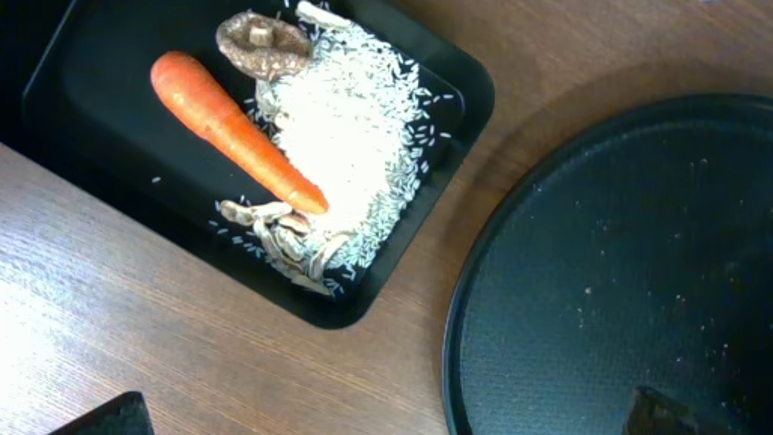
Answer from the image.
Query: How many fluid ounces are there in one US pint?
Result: 16 fluid ounces
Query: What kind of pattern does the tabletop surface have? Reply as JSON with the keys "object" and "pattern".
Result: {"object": "tabletop", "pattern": "wood grain"}
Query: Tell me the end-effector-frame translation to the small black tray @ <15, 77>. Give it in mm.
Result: Left by 234 mm, up by 33 mm, forward by 244 mm
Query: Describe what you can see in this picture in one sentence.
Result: A black rectangular tray holding a carrot, white rice-like grains and some brown, dried mushroom-like pieces sits on a wooden surface beside a round, dark, plate-like object.
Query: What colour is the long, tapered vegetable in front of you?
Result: Orange
